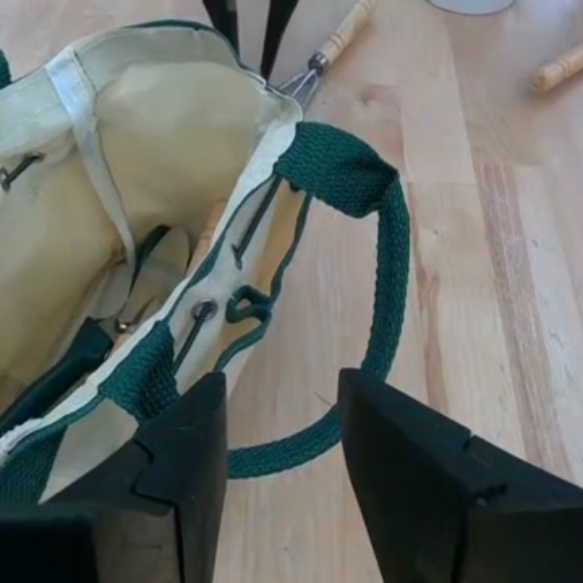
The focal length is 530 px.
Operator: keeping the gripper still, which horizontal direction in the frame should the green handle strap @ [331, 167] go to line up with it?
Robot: left
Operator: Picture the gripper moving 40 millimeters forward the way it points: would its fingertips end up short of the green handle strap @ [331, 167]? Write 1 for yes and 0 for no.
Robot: 1
